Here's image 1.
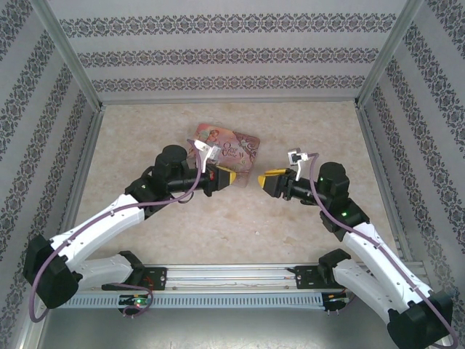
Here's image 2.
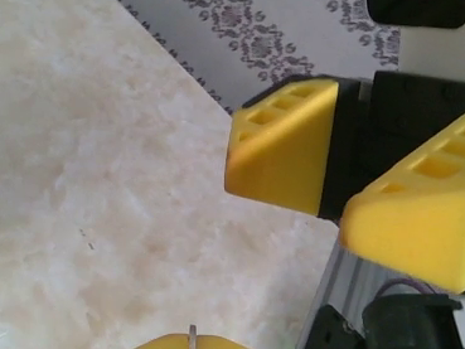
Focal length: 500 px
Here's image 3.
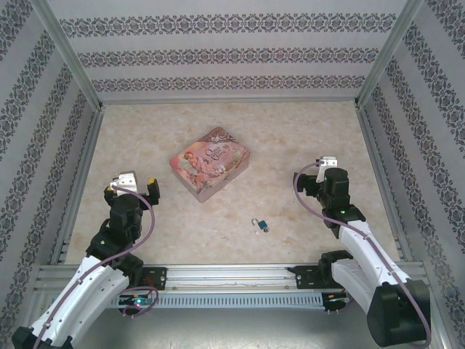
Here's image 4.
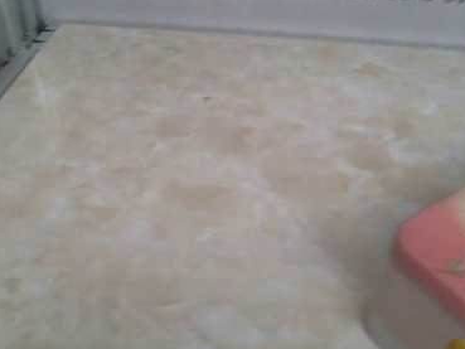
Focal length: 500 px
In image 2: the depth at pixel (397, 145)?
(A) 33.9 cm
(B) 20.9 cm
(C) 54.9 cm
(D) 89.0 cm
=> (B) 20.9 cm
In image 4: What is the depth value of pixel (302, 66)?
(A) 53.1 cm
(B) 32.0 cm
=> (A) 53.1 cm
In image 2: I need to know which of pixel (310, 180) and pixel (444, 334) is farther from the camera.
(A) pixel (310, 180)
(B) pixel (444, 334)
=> (B) pixel (444, 334)
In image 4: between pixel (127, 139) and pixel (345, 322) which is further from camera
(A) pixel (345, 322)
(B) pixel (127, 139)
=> (B) pixel (127, 139)
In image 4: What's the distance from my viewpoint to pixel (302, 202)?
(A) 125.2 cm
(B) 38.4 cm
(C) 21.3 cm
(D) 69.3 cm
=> (B) 38.4 cm
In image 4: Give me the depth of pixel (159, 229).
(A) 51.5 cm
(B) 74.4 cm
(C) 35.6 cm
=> (C) 35.6 cm
